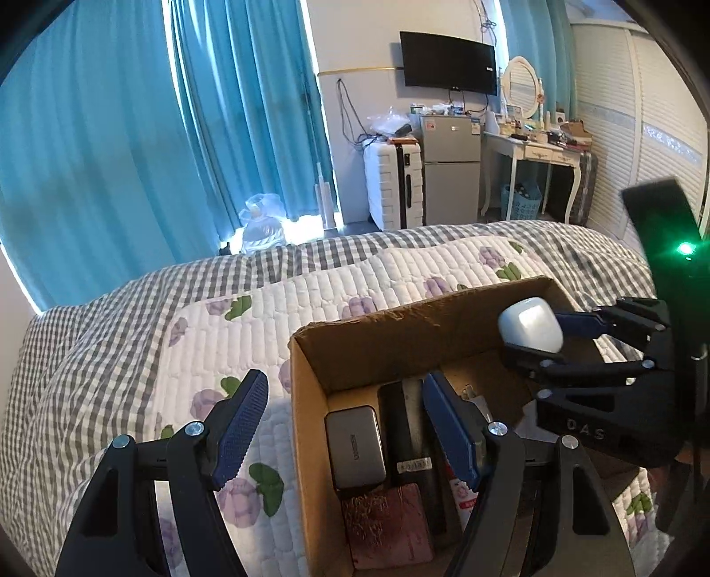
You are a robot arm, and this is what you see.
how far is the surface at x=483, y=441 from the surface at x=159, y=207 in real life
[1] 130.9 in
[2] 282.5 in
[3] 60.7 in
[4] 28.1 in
3
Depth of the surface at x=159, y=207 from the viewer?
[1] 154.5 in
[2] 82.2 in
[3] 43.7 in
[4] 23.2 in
3
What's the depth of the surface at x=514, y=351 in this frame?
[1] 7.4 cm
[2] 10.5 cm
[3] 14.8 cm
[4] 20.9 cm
3
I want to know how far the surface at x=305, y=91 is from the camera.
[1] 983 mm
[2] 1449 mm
2
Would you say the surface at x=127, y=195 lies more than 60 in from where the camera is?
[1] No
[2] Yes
1
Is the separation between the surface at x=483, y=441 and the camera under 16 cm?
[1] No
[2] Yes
2
